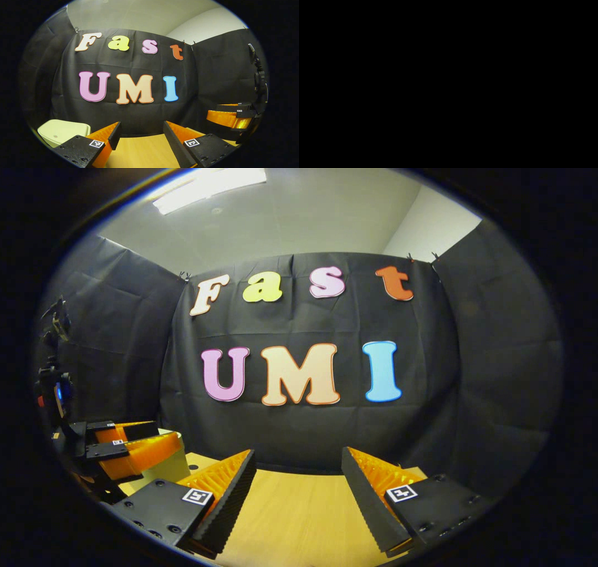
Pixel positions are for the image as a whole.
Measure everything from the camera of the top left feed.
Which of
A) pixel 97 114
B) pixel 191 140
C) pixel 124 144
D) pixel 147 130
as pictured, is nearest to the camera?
pixel 191 140

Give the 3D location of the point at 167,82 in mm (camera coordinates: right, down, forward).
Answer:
(173, -16, 784)

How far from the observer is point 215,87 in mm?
719

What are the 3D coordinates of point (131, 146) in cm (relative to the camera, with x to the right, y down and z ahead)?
(-10.8, 47.1, 40.2)

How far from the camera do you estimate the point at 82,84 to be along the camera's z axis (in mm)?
535

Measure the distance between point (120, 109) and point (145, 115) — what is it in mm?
221

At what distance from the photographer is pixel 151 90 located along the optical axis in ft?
2.410

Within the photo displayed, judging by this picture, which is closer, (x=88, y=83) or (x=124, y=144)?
(x=124, y=144)

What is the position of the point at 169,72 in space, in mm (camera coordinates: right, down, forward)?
(206, -132, 822)

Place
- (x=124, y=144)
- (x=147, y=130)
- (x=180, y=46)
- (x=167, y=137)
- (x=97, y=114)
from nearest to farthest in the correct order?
(x=167, y=137), (x=124, y=144), (x=97, y=114), (x=147, y=130), (x=180, y=46)

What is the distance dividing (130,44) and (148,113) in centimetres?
77.0

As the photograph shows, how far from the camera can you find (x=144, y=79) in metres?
0.734

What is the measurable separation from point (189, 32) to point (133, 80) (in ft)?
4.962

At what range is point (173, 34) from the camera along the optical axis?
1659mm

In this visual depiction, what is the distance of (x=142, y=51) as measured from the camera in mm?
793

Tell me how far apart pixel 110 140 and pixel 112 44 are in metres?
0.880

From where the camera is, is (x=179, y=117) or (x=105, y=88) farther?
(x=179, y=117)

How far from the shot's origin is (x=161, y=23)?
5.108ft

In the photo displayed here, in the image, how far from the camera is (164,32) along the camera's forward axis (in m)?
1.851

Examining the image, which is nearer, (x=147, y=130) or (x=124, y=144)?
(x=124, y=144)

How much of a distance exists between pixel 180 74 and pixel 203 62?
0.372 meters

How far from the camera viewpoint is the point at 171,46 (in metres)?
0.903

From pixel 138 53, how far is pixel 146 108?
59.0cm
